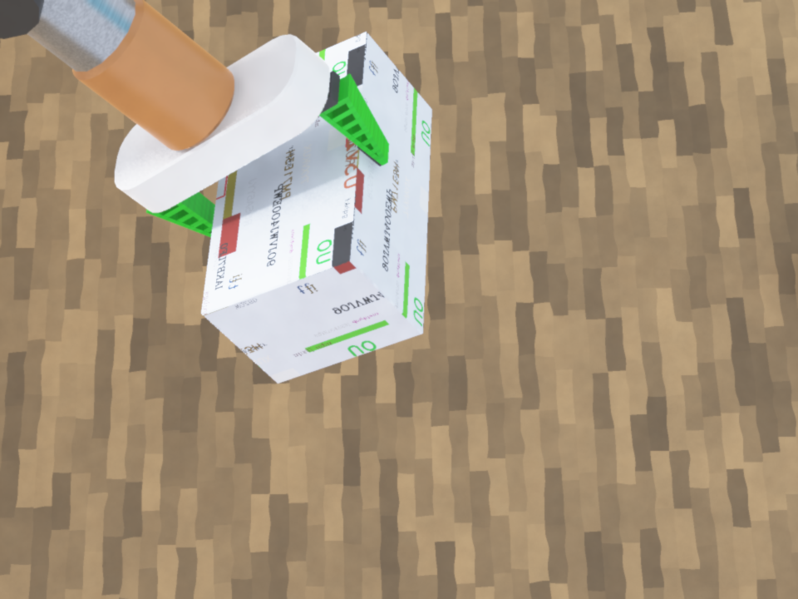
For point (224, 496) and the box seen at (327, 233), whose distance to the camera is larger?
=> Point (224, 496)
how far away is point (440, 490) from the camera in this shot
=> 7.2 ft
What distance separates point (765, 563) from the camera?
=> 7.0 ft
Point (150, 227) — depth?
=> 7.7 ft
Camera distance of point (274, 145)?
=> 3.2 ft
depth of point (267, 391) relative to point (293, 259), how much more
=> 4.2 ft
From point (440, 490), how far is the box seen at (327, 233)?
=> 4.1 ft
